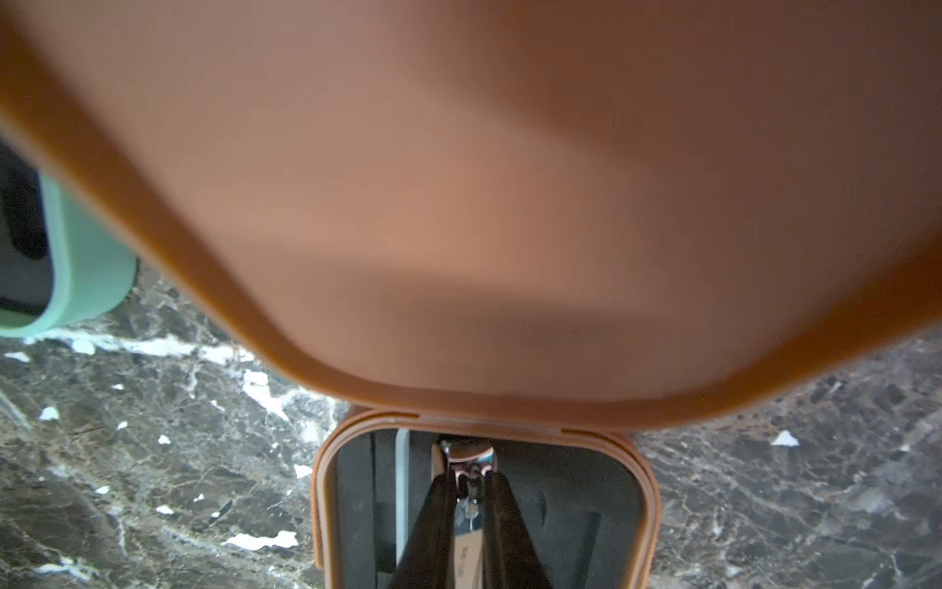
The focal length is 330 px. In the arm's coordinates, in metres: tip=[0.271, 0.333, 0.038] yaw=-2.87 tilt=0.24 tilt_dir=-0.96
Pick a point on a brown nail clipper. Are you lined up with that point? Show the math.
Brown nail clipper: pixel (472, 510)
Spot straight below the gripper: (471, 461)
Offset right in the picture ≈ 0.001 m
Offset up in the picture ≈ -0.017 m
Picture right, in the arm's axes = (cos(yaw), sin(yaw)) = (cos(-2.87), sin(-2.87)) = (-0.963, -0.268)
Picture up, in the arm's axes = (-sin(yaw), cos(yaw)) = (0.268, -0.963)
Move = offset right × picture right + offset up × picture up = 0.001 × (-0.963, -0.268) + (-0.017) × (0.268, -0.963) = (-0.006, 0.016) m
New position = tip + move = (0.271, 0.333) + (-0.006, 0.016) = (0.265, 0.349) m
Length of the move = √((-0.006)² + 0.016²) = 0.017 m
Lined up (within 0.02 m)? 0.017 < 0.02, so yes
